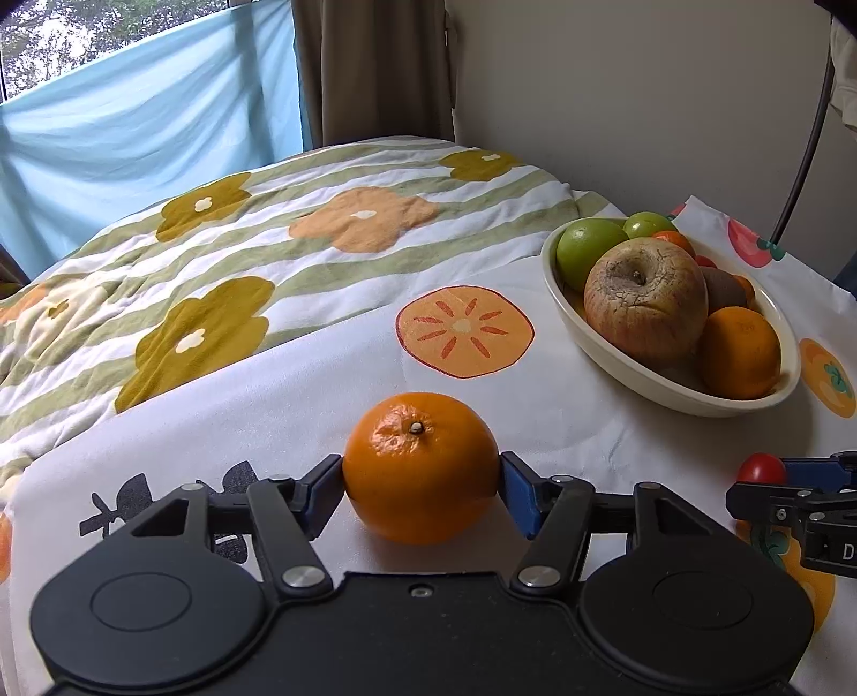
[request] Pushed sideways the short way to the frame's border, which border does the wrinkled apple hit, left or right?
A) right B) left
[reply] A
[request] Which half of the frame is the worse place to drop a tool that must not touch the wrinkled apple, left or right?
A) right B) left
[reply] A
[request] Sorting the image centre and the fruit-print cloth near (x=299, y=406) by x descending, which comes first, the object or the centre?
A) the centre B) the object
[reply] A
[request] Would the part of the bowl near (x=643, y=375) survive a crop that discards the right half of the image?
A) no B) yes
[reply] A
